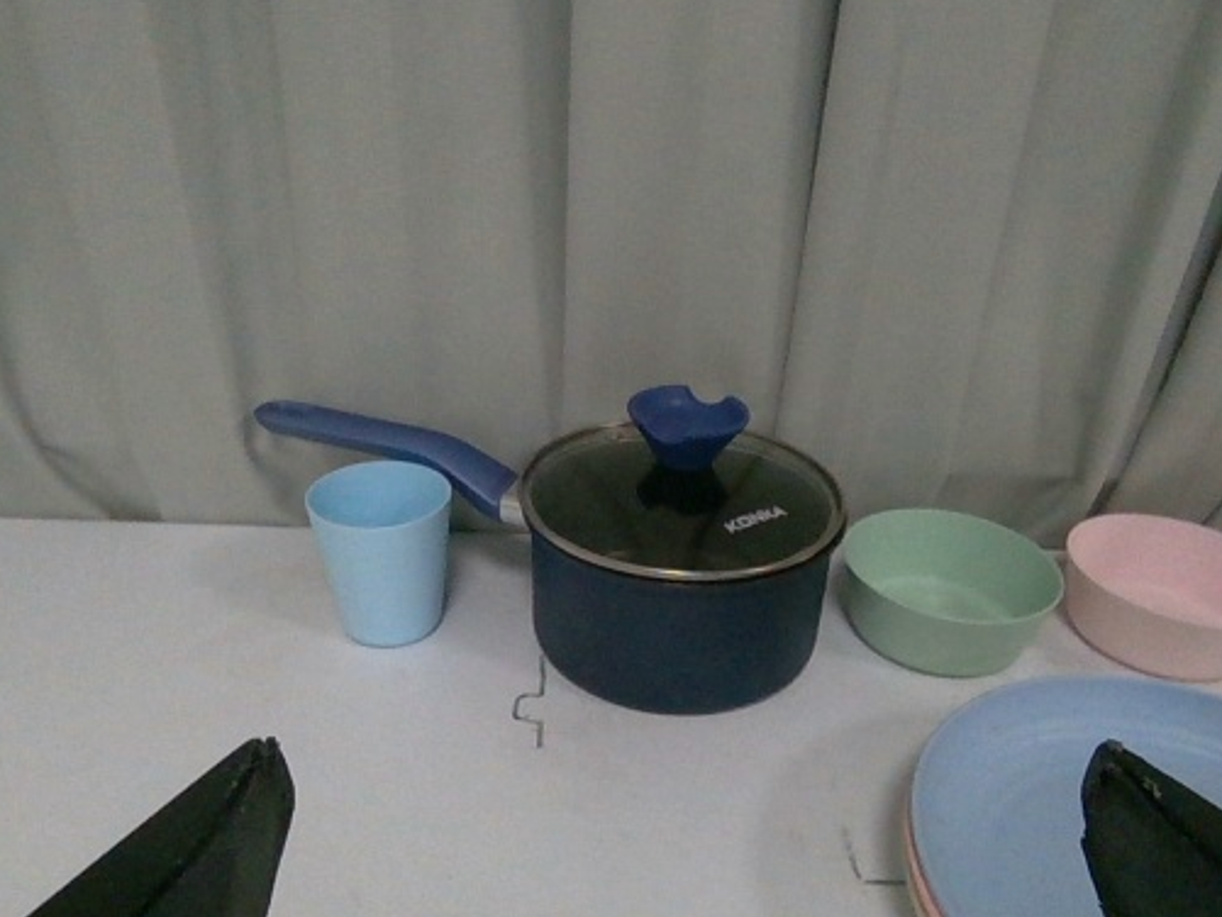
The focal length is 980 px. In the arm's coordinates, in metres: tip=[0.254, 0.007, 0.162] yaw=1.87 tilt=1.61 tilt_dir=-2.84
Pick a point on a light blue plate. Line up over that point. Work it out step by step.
Light blue plate: at (998, 779)
Spot straight below the gripper: below the picture
Gap right in the picture ≈ 0.190 m
Gap up in the picture ≈ 0.260 m
Picture right, in the arm's axes = (cos(yaw), sin(yaw)) = (cos(1.87), sin(1.87)) = (-0.295, 0.956)
Picture up, in the arm's axes = (-sin(yaw), cos(yaw)) = (-0.956, -0.295)
Move = gap right × picture right + gap up × picture up = 0.190 × (-0.295, 0.956) + 0.260 × (-0.956, -0.295) = (-0.305, 0.105) m
Goal = tip + move = (0.254, 0.007) + (-0.305, 0.105) = (-0.051, 0.112) m
Length of the move = √((-0.305)² + 0.105²) = 0.323 m
Lined up already (within 0.02 m)? 0.323 ≥ 0.02, so no
